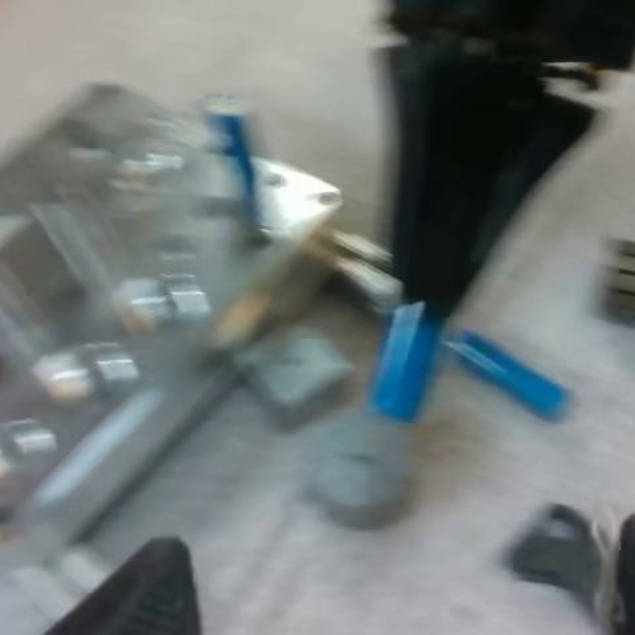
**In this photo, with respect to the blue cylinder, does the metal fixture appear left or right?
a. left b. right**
a

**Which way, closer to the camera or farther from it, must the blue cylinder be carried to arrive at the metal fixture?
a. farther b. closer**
a

